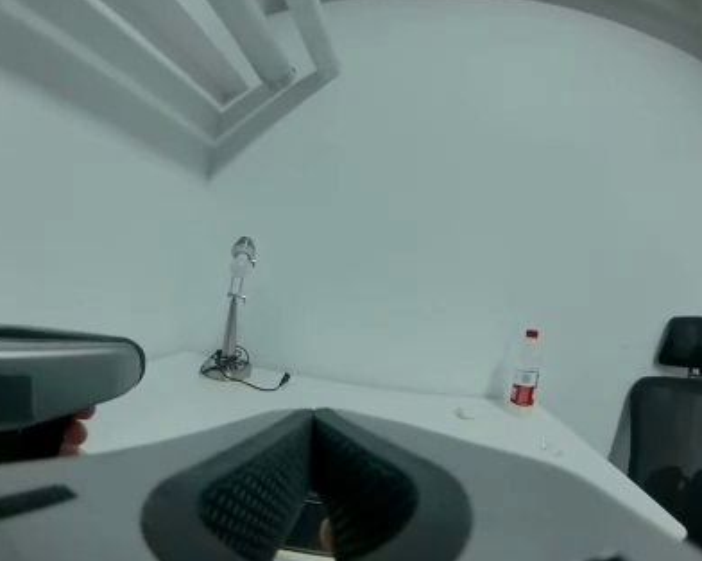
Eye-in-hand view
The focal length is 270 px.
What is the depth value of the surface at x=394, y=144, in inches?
~33.8 in
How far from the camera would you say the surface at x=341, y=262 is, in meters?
~0.864 m
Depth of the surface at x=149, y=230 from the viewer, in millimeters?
~732 mm
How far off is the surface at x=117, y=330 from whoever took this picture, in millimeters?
~623 mm
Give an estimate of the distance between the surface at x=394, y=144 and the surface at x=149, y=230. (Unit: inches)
~34.4 in
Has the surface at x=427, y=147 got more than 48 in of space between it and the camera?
nope
